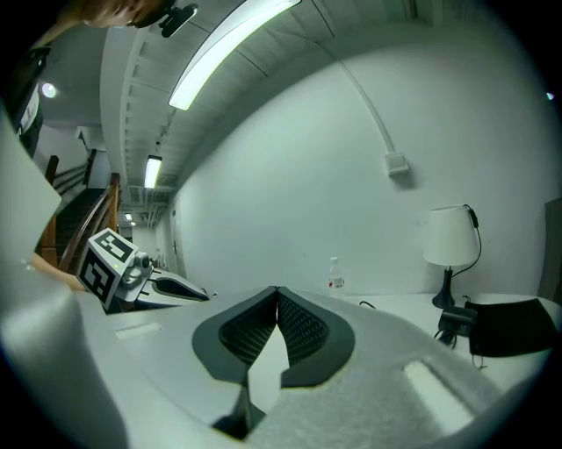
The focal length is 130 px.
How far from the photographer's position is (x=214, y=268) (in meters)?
1.378

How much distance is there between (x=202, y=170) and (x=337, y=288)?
1897mm

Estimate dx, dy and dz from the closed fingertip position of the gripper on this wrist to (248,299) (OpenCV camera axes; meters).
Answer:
(-0.014, 0.000, -0.024)

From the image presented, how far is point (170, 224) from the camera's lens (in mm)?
2888

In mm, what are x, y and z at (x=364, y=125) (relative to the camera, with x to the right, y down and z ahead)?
(422, -476, 499)

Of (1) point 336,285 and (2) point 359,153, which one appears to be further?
(2) point 359,153

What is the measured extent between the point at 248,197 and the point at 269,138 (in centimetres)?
46.9

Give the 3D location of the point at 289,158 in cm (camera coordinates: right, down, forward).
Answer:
(6.3, -39.5, 76.5)

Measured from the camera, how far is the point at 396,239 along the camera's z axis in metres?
0.455

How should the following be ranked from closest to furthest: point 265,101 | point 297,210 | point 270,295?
point 270,295 → point 297,210 → point 265,101

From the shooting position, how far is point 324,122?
61.9cm

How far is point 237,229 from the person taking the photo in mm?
1084

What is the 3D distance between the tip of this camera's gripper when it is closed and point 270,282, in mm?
864

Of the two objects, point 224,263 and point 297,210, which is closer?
point 297,210

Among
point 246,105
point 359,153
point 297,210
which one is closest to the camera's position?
point 359,153

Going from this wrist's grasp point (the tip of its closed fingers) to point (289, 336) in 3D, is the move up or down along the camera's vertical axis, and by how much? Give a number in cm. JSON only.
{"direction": "down", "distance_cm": 3.0}

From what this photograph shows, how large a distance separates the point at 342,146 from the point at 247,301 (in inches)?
29.27

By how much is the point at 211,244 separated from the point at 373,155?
62.84 inches

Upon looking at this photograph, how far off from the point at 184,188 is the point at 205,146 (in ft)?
3.137

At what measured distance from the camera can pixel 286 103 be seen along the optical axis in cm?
75.6

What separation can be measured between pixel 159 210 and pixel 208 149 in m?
3.749

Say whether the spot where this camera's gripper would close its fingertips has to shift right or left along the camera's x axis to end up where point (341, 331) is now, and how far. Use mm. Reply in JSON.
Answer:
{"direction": "right", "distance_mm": 36}

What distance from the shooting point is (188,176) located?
1919 millimetres

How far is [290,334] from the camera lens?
0.258 feet

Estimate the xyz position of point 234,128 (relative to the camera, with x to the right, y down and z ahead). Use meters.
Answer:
(-0.435, -0.931, 1.115)

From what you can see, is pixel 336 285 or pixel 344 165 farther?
pixel 344 165

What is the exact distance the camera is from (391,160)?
0.421 meters
